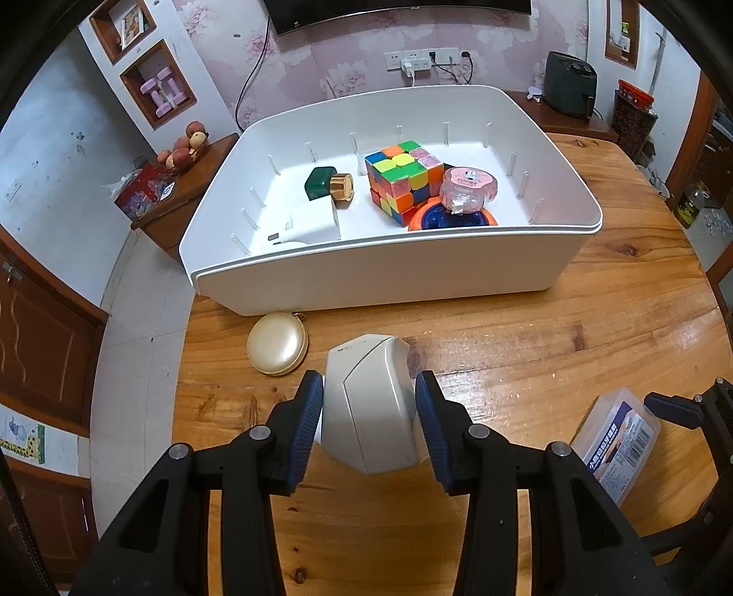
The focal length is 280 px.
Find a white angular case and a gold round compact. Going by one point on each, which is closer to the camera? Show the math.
White angular case: at (369, 404), depth ≈ 10.4 cm
Gold round compact: at (277, 350), depth ≈ 20.6 cm
Comparison: 10.4 < 20.6
Closer: white angular case
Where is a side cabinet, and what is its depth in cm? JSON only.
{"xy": [183, 193], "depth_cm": 79.3}
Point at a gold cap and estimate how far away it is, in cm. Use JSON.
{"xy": [343, 188], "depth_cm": 26.1}
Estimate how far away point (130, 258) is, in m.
1.595
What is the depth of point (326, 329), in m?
0.223
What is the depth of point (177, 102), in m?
0.778
